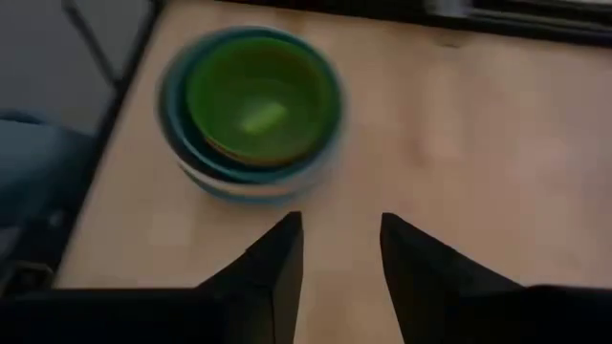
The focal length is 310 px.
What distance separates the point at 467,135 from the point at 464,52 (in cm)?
14.0

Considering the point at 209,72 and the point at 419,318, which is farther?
the point at 209,72

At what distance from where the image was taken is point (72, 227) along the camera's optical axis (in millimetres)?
316

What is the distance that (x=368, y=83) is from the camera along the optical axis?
0.41m

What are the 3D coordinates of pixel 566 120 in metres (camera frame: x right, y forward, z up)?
(0.337, 0.399, 0.068)

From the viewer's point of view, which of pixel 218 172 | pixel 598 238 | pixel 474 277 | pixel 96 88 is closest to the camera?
pixel 474 277

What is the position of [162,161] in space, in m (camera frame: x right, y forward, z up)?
(-0.166, 0.353, 0.014)

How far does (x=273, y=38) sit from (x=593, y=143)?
0.41 m

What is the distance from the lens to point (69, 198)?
1.070 feet

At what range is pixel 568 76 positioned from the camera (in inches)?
16.94

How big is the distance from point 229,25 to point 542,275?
1.623 ft

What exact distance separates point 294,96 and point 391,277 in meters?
0.23

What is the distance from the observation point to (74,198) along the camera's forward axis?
1.078 ft

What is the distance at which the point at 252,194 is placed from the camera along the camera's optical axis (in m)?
0.25

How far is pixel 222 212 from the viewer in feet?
1.09

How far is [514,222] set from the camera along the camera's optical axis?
341 mm

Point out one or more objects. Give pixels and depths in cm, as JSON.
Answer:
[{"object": "lime green bowl", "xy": [259, 96], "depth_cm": 28.7}]

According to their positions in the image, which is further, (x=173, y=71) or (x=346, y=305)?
(x=346, y=305)
